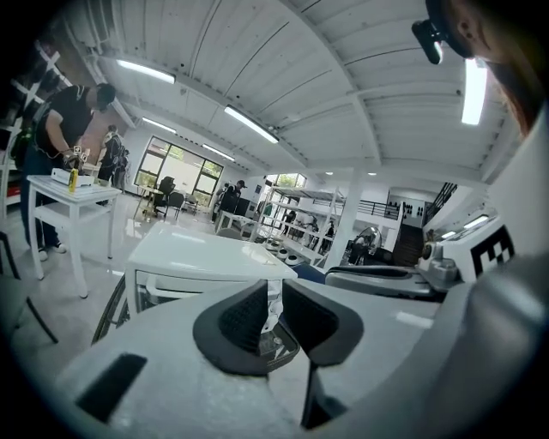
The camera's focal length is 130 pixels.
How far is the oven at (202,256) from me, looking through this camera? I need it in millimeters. I'd say 273mm.
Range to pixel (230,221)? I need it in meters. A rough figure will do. Estimated at 2.85m.
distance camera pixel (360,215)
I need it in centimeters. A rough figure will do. Its depth is about 700cm.
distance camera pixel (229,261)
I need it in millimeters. Pixel (229,261) sits about 310mm away.
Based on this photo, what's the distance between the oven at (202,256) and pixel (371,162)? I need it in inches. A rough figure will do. The distance is about 124in.
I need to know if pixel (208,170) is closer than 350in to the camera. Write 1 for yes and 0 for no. 1
